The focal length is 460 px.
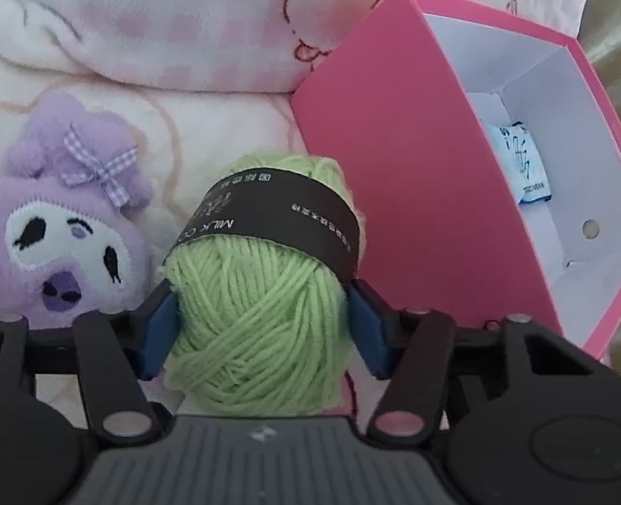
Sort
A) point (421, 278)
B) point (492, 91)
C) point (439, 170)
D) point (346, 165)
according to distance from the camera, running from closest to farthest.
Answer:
1. point (439, 170)
2. point (421, 278)
3. point (346, 165)
4. point (492, 91)

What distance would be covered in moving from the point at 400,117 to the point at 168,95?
0.390ft

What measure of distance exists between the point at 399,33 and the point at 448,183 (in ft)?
0.241

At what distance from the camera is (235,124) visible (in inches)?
9.64

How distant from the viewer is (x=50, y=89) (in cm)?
18.5

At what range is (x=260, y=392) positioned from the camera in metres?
0.142

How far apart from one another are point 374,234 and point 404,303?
1.59 inches

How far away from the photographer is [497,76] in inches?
15.25

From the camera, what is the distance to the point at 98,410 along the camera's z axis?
6.5 cm

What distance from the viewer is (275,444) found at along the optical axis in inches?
2.46

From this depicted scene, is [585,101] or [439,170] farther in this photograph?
[585,101]

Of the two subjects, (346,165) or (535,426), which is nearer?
(535,426)

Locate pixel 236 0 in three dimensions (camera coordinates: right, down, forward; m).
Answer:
(-0.035, -0.125, 0.206)

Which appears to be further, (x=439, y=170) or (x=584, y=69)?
(x=584, y=69)

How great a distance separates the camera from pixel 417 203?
0.219m

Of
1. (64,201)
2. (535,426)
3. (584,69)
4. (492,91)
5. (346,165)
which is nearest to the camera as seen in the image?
(535,426)

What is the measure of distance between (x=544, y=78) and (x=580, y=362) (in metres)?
0.411

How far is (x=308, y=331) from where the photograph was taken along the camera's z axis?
0.139 meters

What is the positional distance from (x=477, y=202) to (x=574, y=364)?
0.403 feet

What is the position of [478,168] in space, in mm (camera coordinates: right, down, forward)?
(72, -34, 187)

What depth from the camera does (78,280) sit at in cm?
14.6

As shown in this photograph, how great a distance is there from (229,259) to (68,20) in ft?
0.465

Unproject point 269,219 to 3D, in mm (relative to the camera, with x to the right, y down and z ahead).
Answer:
(-12, -10, 138)
